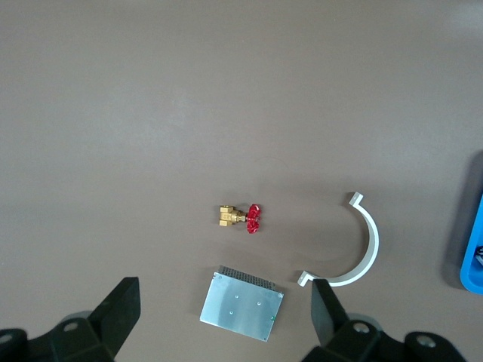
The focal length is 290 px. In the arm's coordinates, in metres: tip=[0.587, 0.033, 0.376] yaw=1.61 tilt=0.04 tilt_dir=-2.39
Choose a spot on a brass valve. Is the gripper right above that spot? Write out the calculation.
Brass valve: at (239, 217)
Going straight down, the gripper lands at: (244, 205)
Error right in the picture ≈ -0.008 m
Error up in the picture ≈ -0.017 m
Picture right, in the arm's axes = (cos(yaw), sin(yaw)) = (cos(1.61), sin(1.61)) = (-0.039, 0.999)
Picture up, in the arm's axes = (-sin(yaw), cos(yaw)) = (-0.999, -0.039)
Move = error right × picture right + error up × picture up = -0.008 × (-0.039, 0.999) + (-0.017) × (-0.999, -0.039) = (0.017, -0.007) m
Target = tip + move = (0.587, 0.033) + (0.017, -0.007) = (0.604, 0.026) m
Distance to move = √(0.017² + (-0.007)²) = 0.018 m
Lined up (within 0.02 m)? 0.018 < 0.02, so yes
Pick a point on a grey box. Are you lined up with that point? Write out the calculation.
Grey box: at (241, 304)
Going straight down, the gripper lands at: (244, 205)
Error right in the picture ≈ -0.007 m
Error up in the picture ≈ -0.174 m
Picture right, in the arm's axes = (cos(yaw), sin(yaw)) = (cos(1.61), sin(1.61)) = (-0.039, 0.999)
Picture up, in the arm's axes = (-sin(yaw), cos(yaw)) = (-0.999, -0.039)
Move = error right × picture right + error up × picture up = -0.007 × (-0.039, 0.999) + (-0.174) × (-0.999, -0.039) = (0.174, 0.000) m
Target = tip + move = (0.587, 0.033) + (0.174, 0.000) = (0.761, 0.033) m
Distance to move = √(0.174² + 0.000²) = 0.174 m
Lined up (within 0.02 m)? 0.174 ≥ 0.02, so no
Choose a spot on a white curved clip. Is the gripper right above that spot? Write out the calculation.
White curved clip: at (373, 240)
Going straight down, the gripper lands at: (244, 205)
Error right in the picture ≈ 0.232 m
Error up in the picture ≈ -0.063 m
Picture right, in the arm's axes = (cos(yaw), sin(yaw)) = (cos(1.61), sin(1.61)) = (-0.039, 0.999)
Picture up, in the arm's axes = (-sin(yaw), cos(yaw)) = (-0.999, -0.039)
Move = error right × picture right + error up × picture up = 0.232 × (-0.039, 0.999) + (-0.063) × (-0.999, -0.039) = (0.054, 0.234) m
Target = tip + move = (0.587, 0.033) + (0.054, 0.234) = (0.641, 0.267) m
Distance to move = √(0.054² + 0.234²) = 0.240 m
Lined up (within 0.02 m)? 0.240 ≥ 0.02, so no
